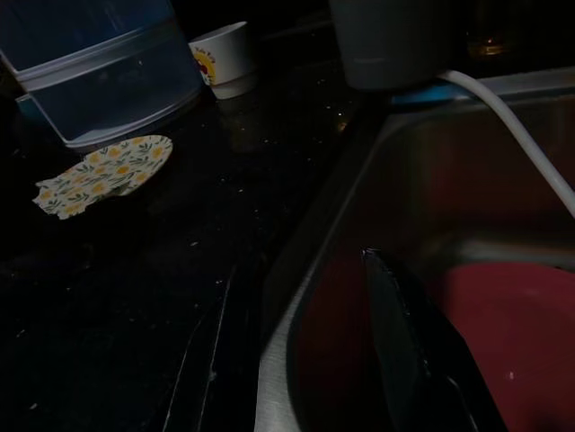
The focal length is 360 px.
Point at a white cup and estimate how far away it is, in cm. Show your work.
Position in the image: (222, 51)
Edge pixels: (201, 72), (252, 52)
Apparent span = √((252 - 201)² + (72 - 52)²) = 55 px
Actual span ≈ 7.7 cm
Distance from the camera = focal length · actual span / apparent span = 360 · 7.7 / 55 = 50.4 cm
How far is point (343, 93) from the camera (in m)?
0.400
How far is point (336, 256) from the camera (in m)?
0.258
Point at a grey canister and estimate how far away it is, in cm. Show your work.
Position in the image: (393, 42)
Edge pixels: (339, 45), (450, 45)
Apparent span = 450 - 339 = 111 px
Actual span ≈ 10.9 cm
Distance from the camera = focal length · actual span / apparent span = 360 · 10.9 / 111 = 35.4 cm
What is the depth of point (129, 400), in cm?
15.8
